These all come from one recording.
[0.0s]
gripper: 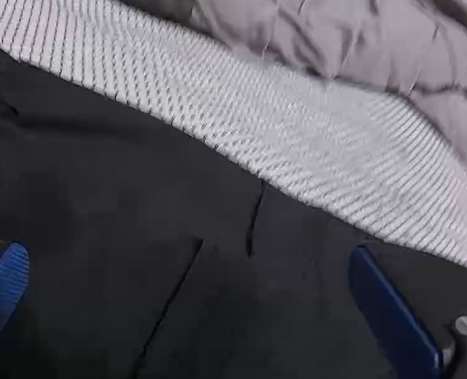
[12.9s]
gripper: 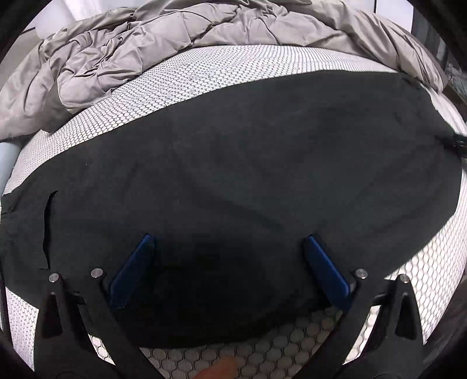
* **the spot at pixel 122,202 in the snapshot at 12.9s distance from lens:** 12.9 centimeters
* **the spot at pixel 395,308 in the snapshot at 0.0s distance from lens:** 8.9 centimeters
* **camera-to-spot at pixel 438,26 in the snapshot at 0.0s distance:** 49.1 centimeters
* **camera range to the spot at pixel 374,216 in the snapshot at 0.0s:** 32.9 centimeters
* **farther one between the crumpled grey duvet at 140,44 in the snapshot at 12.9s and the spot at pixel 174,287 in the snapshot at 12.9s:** the crumpled grey duvet at 140,44 in the snapshot at 12.9s
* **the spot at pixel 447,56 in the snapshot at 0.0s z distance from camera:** 49.0 centimeters
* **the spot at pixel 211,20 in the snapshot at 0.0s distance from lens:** 32.3 centimeters
